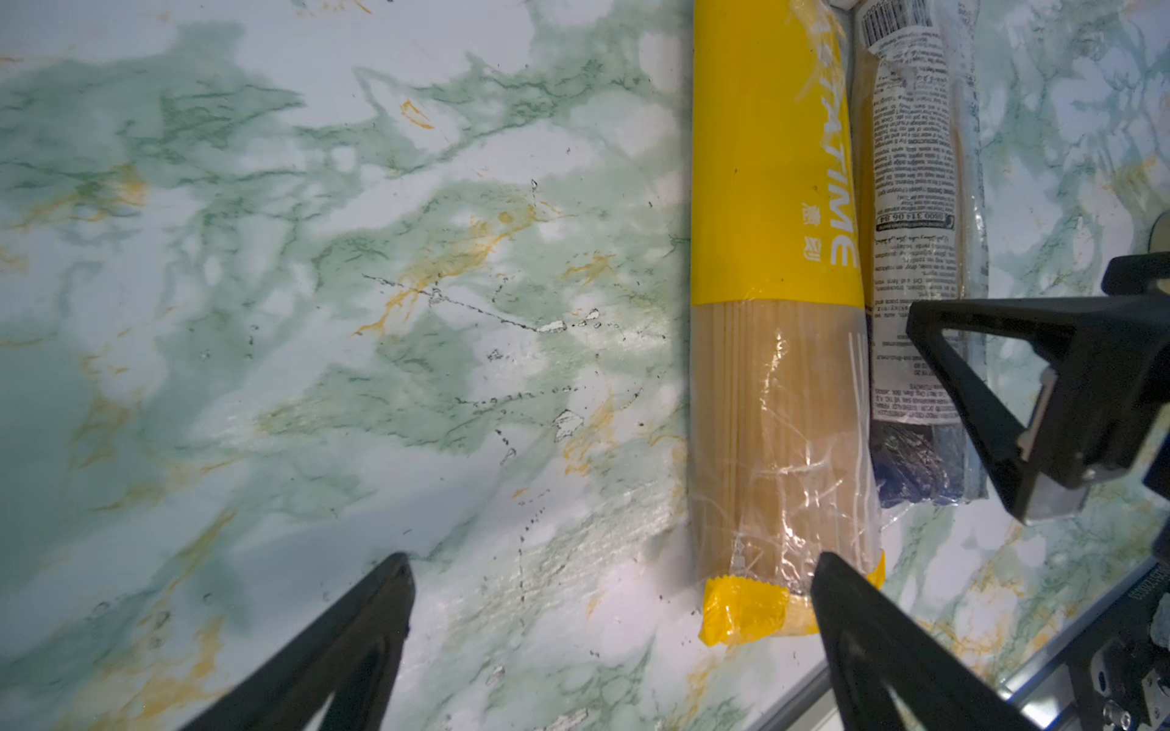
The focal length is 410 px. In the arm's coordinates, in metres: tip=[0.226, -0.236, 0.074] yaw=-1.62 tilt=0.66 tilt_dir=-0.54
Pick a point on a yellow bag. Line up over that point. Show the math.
Yellow bag: at (772, 189)
Where the gripper would land: (547, 501)
Gap right in the image: about 0.081 m
Gap up in the image: about 0.112 m
Image right, in the arm's axes = (cos(yaw), sin(yaw)) = (cos(-1.62), sin(-1.62)) = (-0.049, -0.999)
Image up, in the arm's axes = (-sin(yaw), cos(yaw)) = (0.999, -0.049)
Move = gap right * image right + gap up * image up = 0.081 * (-0.049, -0.999) + 0.112 * (0.999, -0.049) = (0.108, -0.086) m
Target = tip + move = (0.226, -0.236) + (0.108, -0.086) = (0.334, -0.322) m
Distance to move = sqrt(0.108^2 + (-0.086)^2) = 0.138 m
Lined up before the move (within 0.02 m)? 0.138 >= 0.02, so no
